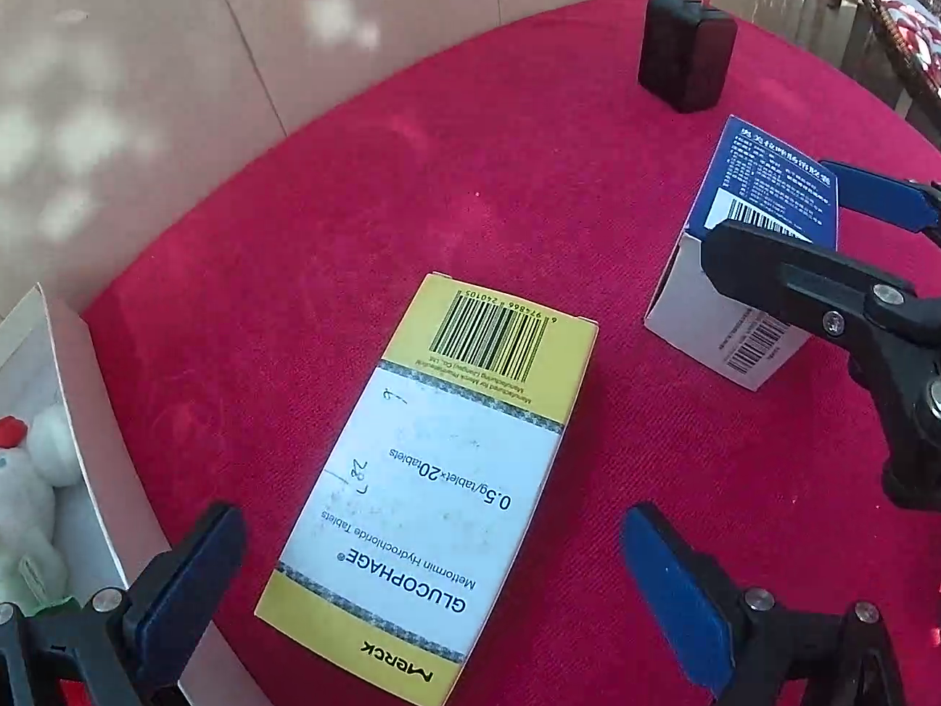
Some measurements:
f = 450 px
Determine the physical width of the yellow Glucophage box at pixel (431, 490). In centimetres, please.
Approximately 5.6 centimetres.
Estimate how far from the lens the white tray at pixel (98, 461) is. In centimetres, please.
Approximately 11.7 centimetres.
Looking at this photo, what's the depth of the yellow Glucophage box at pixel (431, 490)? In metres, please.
Approximately 0.110 metres.
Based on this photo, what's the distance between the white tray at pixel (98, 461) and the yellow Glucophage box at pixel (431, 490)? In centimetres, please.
Approximately 11.2 centimetres.
